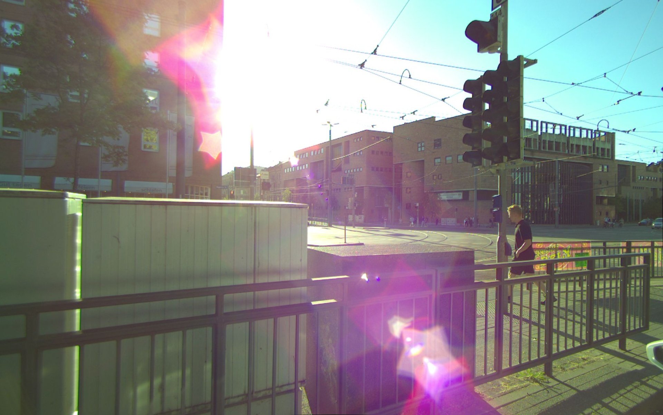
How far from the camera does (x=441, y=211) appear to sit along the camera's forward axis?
221 feet

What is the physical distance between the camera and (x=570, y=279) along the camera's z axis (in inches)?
318

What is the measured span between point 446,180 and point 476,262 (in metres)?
58.8

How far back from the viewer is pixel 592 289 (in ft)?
22.7

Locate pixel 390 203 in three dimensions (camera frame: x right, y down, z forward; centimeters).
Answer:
(1162, -132, 7015)

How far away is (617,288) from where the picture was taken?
22.6 ft

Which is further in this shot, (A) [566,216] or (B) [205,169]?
(A) [566,216]

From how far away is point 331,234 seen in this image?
1003 inches

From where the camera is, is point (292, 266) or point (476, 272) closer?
point (476, 272)

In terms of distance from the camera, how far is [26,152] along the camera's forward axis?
59.8 feet

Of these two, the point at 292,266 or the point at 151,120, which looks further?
the point at 151,120

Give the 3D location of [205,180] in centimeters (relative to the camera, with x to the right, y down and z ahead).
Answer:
(-1024, -226, 2712)

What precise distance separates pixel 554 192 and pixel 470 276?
6027 centimetres

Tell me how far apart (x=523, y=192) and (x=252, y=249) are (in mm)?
64869

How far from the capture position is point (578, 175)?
225 feet

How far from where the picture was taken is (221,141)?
2739 centimetres

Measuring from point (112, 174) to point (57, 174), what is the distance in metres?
3.07

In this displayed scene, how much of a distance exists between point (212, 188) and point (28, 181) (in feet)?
36.7

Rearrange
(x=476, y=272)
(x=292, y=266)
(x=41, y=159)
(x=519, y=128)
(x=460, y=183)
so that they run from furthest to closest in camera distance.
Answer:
(x=460, y=183) → (x=41, y=159) → (x=292, y=266) → (x=476, y=272) → (x=519, y=128)

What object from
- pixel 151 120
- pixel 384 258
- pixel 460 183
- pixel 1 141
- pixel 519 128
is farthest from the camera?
pixel 460 183

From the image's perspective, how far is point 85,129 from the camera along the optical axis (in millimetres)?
10852

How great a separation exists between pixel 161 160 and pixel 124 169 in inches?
98.3

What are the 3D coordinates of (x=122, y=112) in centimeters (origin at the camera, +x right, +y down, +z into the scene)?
(-750, -330, 1206)
